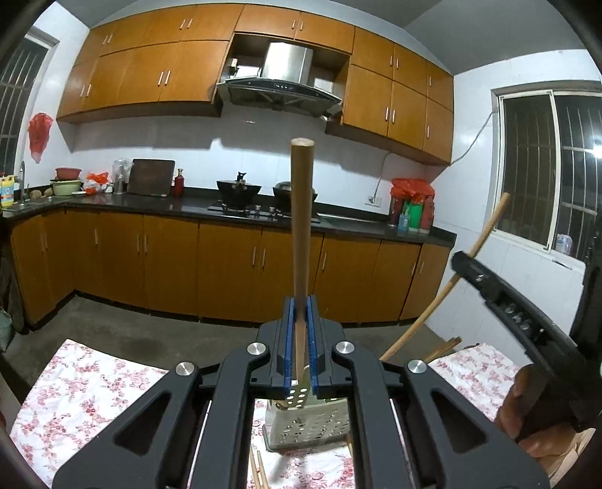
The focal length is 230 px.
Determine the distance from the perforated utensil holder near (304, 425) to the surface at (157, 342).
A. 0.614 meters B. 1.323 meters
B. 1.323 meters
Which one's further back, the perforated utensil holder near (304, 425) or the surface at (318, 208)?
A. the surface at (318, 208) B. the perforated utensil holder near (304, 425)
A. the surface at (318, 208)
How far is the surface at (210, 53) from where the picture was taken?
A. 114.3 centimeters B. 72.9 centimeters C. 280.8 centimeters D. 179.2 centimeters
A. 114.3 centimeters
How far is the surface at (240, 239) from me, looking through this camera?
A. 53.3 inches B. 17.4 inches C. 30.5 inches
A. 53.3 inches
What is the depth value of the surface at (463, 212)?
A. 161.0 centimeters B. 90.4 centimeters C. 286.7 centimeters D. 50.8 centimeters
A. 161.0 centimeters
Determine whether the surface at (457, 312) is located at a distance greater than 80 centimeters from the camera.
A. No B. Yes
B. Yes
